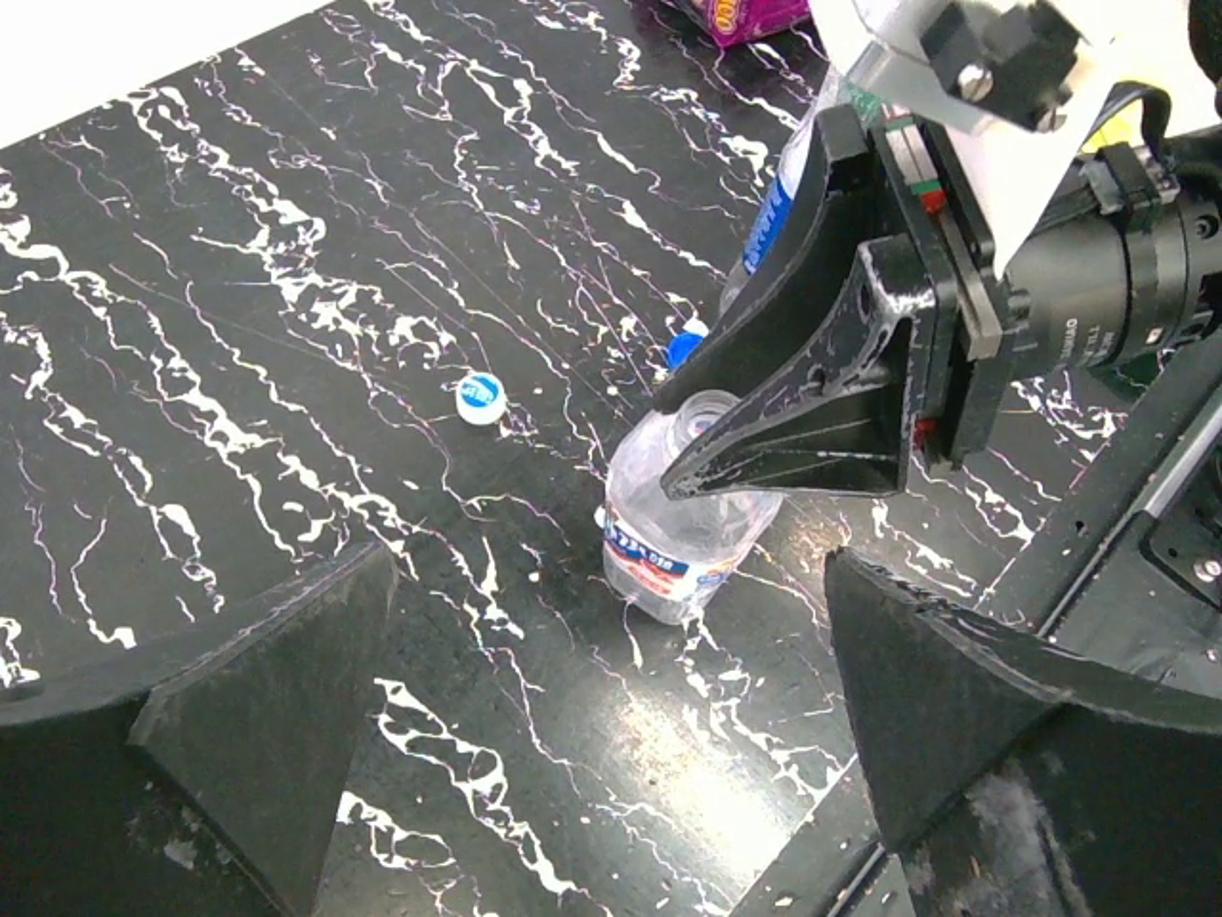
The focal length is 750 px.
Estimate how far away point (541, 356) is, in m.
0.503
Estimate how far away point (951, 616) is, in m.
0.104
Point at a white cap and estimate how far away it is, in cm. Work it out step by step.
Pixel: (482, 392)
Edges: (482, 373), (482, 425)
Span in pixels = 425 − 373 = 52 px
Physical span ≈ 3.3 cm
Distance from the camera = focal length × physical span ÷ span in pixels = 750 × 3.3 ÷ 52 = 47.6 cm
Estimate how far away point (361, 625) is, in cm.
13.2
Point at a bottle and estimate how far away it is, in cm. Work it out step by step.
Pixel: (669, 549)
Edges: (617, 447), (747, 551)
Span in pixels = √((747 − 617)² + (551 − 447)²) = 166 px
Physical span ≈ 6.9 cm
Distance from the camera = focal length × physical span ÷ span in pixels = 750 × 6.9 ÷ 166 = 31.2 cm
